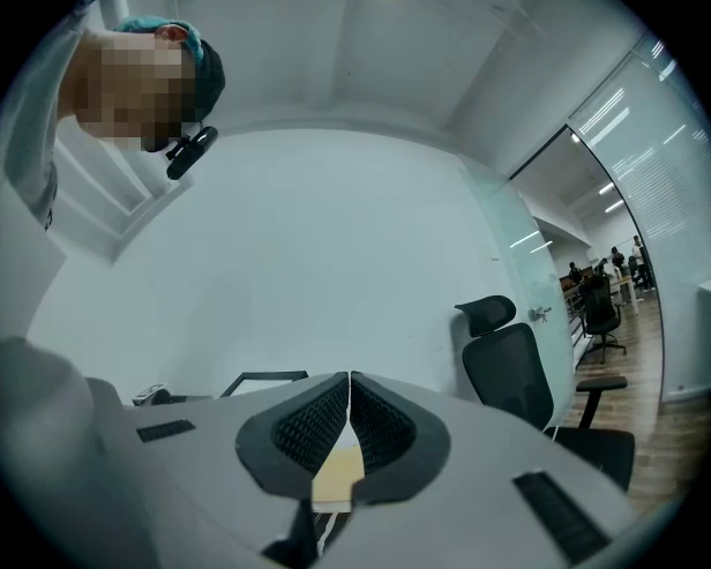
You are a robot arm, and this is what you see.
### Checking: how far is the surface at (368, 229) from my camera right now?
32.5 inches

### Please give distance of the surface at (236, 362) from the surface at (335, 193).
35.2 inches

### Does the surface at (270, 194) appear closer to the camera than the surface at (230, 289) in this picture?
No

### What's the z-distance of the surface at (229, 192) from the camera?
28.7 inches

